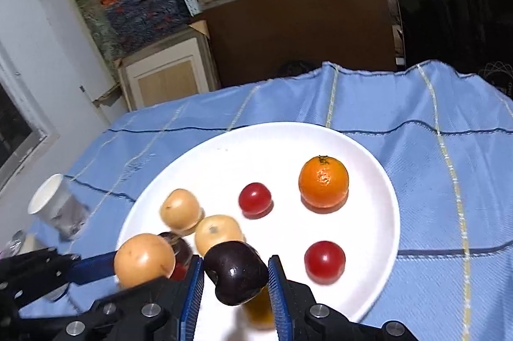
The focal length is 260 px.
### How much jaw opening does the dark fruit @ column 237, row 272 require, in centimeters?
2.5 cm or so.

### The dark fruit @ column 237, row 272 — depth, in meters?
Depth: 0.112 m.

